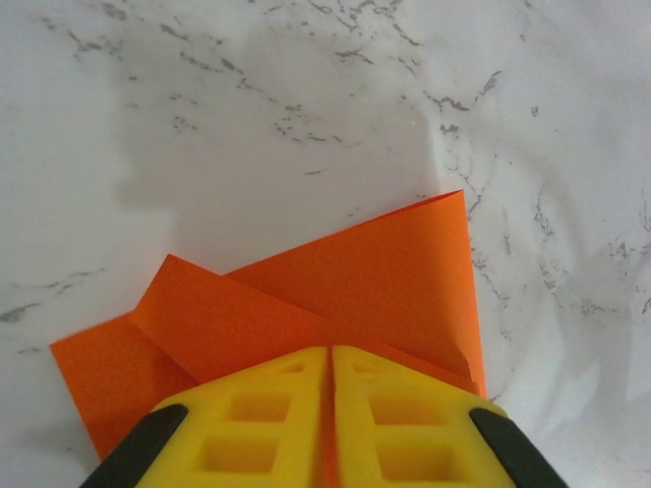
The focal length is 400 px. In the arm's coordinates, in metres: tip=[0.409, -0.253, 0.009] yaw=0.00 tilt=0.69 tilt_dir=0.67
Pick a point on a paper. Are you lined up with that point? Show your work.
Paper: pixel (387, 276)
Spot straight below the gripper: (328, 366)
Gap right in the picture ≈ 0.014 m
Gap up in the picture ≈ 0.022 m
Picture right, in the arm's axes = (cos(yaw), sin(yaw)) = (cos(0.00), sin(0.00)) = (1.000, 0.000)
Picture up, in the arm's axes = (-sin(yaw), cos(yaw)) = (0.000, 1.000)
Move = gap right × picture right + gap up × picture up = 0.014 × (1.000, 0.000) + 0.022 × (0.000, 1.000) = (0.014, 0.022) m
New position = tip + move = (0.409, -0.253) + (0.014, 0.022) = (0.423, -0.231) m
Distance to move = √(0.014² + 0.022²) = 0.026 m
Lined up (within 0.02 m)? 0.026 ≥ 0.02, so no
